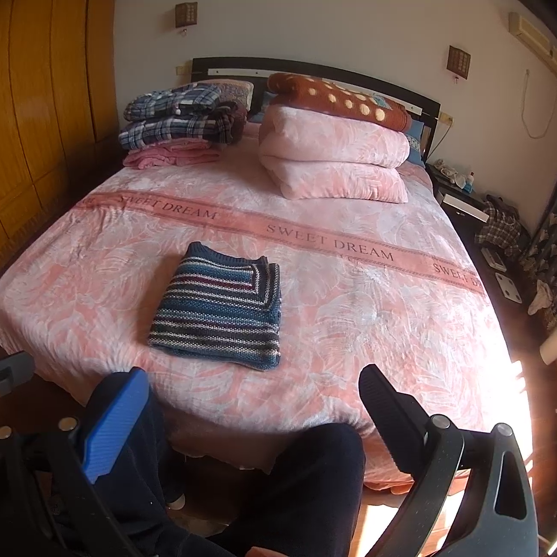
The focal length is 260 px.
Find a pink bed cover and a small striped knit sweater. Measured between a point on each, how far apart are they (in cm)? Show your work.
Pink bed cover: pixel (78, 302), depth ≈ 55.6 cm
Small striped knit sweater: pixel (218, 310), depth ≈ 51.0 cm
Offset across the image ≈ 37.3 cm
Depth offset = 55.6 - 51.0 = 4.6 cm
Straight-line distance = √(offset across the image² + depth offset²) = √(37.3² + 4.6²) = 37.6 cm
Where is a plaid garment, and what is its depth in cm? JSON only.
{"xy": [194, 97], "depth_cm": 90.3}
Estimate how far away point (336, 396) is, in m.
0.442
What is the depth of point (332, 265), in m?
0.707
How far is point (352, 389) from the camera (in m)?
0.456
